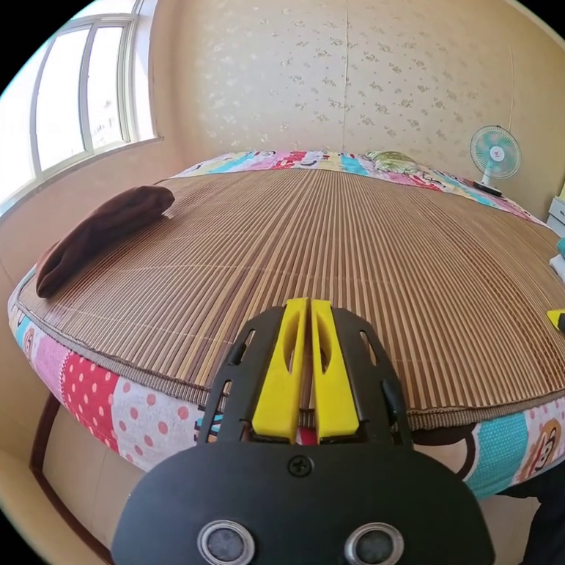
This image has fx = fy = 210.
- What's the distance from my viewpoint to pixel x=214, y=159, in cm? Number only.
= 157.3
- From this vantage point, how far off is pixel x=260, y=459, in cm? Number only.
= 4.4
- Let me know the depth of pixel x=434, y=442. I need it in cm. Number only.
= 11.2
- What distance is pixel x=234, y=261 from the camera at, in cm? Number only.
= 33.5
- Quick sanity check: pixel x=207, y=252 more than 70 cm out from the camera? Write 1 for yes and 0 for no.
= 0
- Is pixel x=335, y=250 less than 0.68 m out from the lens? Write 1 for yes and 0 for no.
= 1
